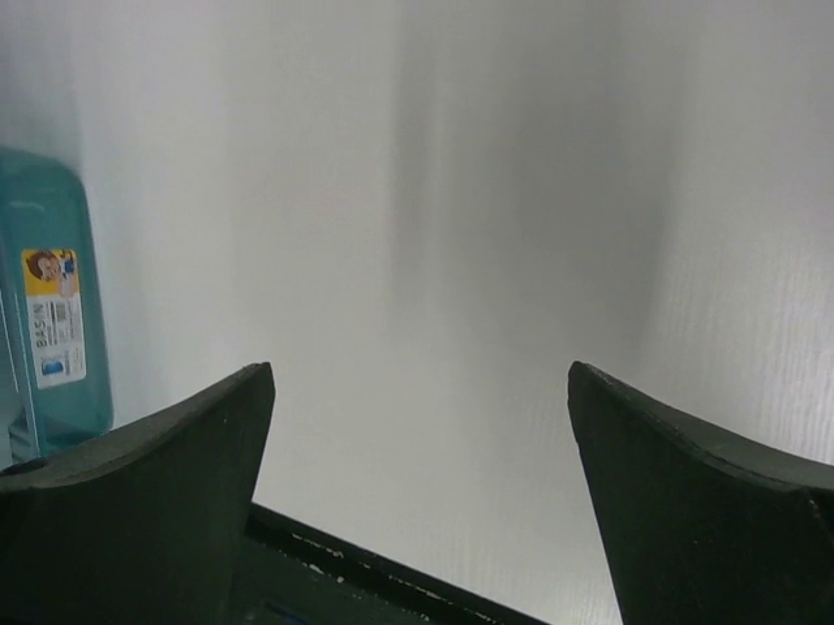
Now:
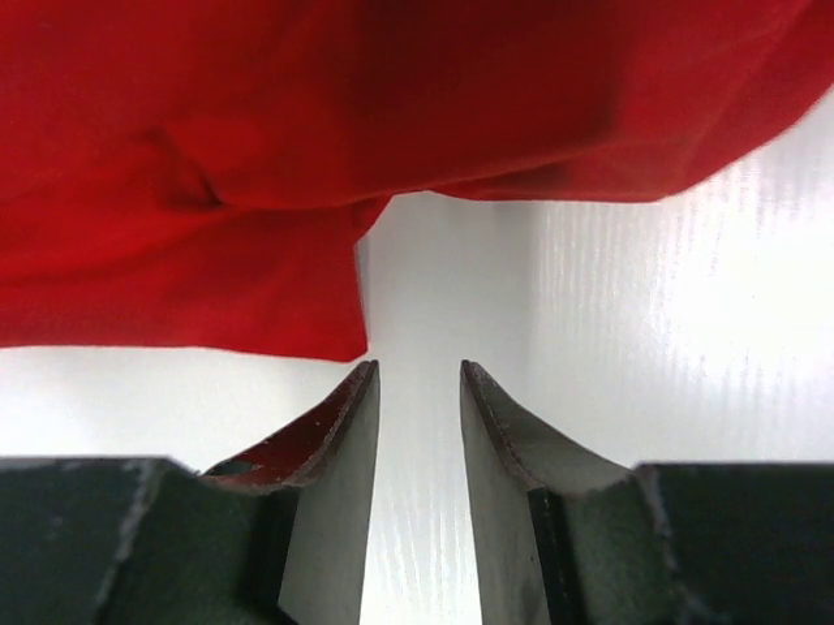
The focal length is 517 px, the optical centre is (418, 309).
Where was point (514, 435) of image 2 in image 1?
on the gripper
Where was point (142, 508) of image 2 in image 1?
on the gripper
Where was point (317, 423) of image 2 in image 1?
on the gripper
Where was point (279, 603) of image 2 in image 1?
on the gripper
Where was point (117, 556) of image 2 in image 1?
on the gripper
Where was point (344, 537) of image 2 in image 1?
on the gripper
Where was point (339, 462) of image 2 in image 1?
on the gripper
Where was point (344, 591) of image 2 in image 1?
on the gripper
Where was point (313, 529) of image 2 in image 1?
on the gripper
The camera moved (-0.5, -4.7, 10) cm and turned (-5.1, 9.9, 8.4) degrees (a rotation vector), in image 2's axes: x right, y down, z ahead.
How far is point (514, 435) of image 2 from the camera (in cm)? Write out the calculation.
Match in image 1: it moves with the camera, so can't triangulate
Estimated depth ≈ 9.1 cm
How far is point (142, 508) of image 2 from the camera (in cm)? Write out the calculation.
Match in image 1: it moves with the camera, so can't triangulate
Estimated depth ≈ 3.4 cm
